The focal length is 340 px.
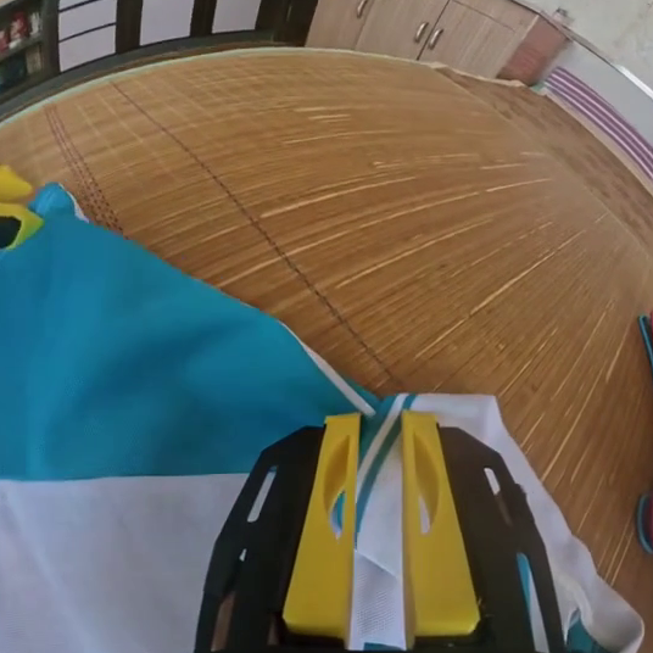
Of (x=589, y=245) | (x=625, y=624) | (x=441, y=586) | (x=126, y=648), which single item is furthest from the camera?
(x=589, y=245)

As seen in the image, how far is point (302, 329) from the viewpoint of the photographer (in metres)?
0.24

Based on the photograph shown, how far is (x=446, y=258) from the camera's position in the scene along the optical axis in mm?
329

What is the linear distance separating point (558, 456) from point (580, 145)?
1301 millimetres

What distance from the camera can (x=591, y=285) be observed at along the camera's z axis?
402mm

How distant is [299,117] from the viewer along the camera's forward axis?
17.08 inches

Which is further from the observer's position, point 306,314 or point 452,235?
point 452,235

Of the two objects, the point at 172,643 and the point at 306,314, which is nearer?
the point at 172,643

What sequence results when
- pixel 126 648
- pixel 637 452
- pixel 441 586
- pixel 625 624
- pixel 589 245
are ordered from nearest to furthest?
pixel 441 586 → pixel 126 648 → pixel 625 624 → pixel 637 452 → pixel 589 245

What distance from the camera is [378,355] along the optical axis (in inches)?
9.66

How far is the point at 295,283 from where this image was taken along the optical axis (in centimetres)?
26.7

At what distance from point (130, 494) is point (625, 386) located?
49.6cm

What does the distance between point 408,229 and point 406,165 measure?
13.8cm

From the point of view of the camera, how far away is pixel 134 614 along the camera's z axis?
112 mm

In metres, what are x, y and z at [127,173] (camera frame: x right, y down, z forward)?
(-0.200, -0.162, 0.309)

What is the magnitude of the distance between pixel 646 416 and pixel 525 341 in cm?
22.4

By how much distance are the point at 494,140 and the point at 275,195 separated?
1.746 ft

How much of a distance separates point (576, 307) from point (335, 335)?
323 mm

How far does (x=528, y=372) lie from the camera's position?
0.27 meters

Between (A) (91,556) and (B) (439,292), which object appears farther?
(B) (439,292)

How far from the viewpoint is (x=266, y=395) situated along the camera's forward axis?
19.0cm

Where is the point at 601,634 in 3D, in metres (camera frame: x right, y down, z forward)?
(0.209, 0.222, 0.126)

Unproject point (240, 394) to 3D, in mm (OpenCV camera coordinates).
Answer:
(-50, 37, 192)
